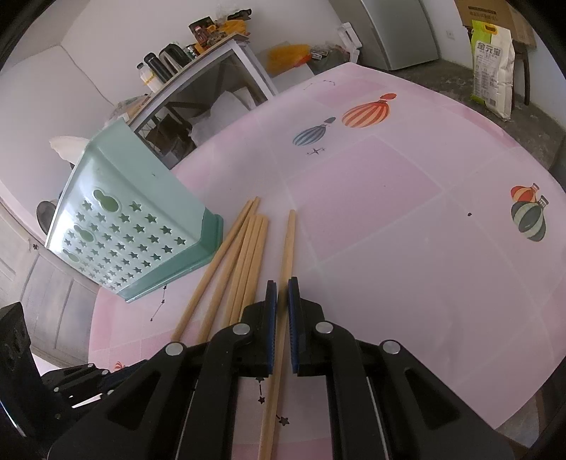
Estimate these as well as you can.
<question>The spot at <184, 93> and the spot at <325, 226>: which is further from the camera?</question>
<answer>The spot at <184, 93></answer>
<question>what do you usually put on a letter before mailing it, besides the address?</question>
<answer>A postage stamp</answer>
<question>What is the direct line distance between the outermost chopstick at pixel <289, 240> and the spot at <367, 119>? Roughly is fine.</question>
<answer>0.16 m</answer>
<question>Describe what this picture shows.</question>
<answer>A black gripper reaches over a pink patterned tabletop with several wooden chopsticks and a pale green basket with star-shaped holes, with some clutter in the background.</answer>
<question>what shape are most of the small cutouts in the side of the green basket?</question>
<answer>Most of them are star-shaped.</answer>
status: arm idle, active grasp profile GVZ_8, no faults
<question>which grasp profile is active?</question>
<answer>GVZ_8</answer>
